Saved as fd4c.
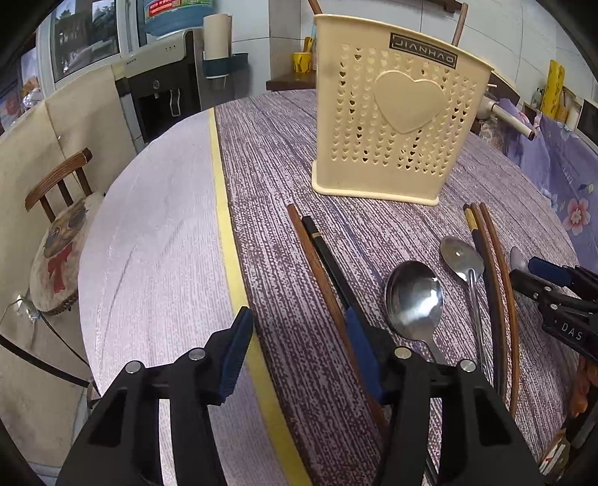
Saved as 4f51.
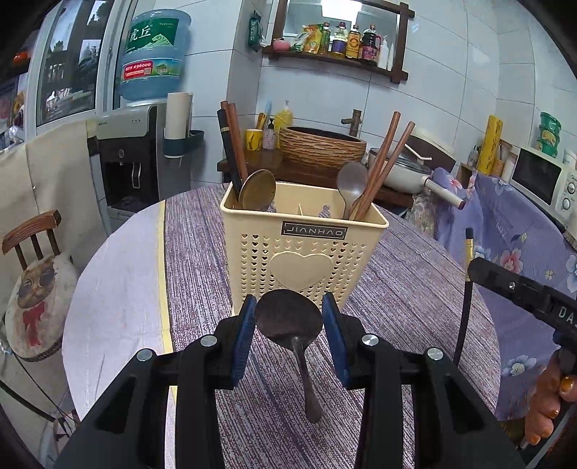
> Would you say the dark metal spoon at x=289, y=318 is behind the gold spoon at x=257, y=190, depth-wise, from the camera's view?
No
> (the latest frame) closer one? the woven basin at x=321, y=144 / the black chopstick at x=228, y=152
black chopstick
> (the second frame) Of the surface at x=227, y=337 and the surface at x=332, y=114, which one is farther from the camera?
surface at x=332, y=114
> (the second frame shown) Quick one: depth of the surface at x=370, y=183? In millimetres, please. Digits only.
211
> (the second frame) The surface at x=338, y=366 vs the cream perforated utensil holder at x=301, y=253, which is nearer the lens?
surface at x=338, y=366
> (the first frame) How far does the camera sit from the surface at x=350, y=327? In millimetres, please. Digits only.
105
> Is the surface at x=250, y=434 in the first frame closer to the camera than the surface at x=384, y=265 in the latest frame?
Yes
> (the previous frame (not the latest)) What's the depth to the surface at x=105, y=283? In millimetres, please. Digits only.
138
